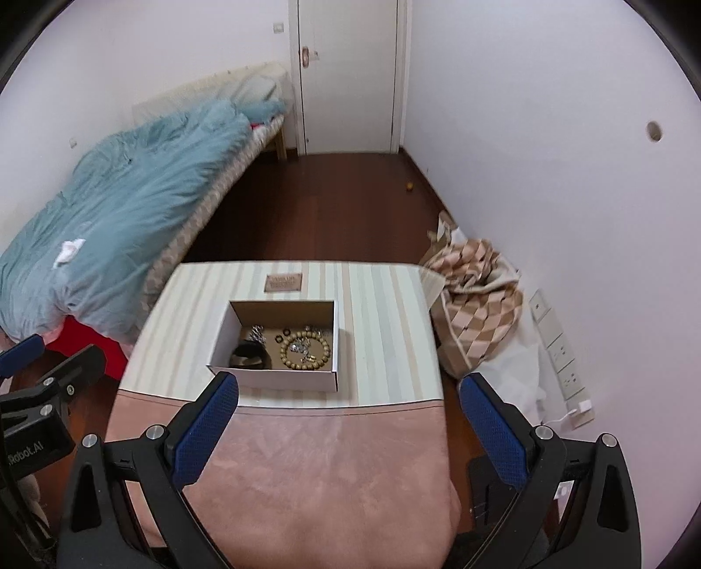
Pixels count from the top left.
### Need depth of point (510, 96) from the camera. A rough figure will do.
63 centimetres

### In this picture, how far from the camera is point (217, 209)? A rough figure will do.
157 centimetres

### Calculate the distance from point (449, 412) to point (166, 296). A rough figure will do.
85 centimetres

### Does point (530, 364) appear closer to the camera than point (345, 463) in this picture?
no

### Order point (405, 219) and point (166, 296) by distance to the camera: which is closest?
point (166, 296)

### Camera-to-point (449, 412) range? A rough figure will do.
76 centimetres

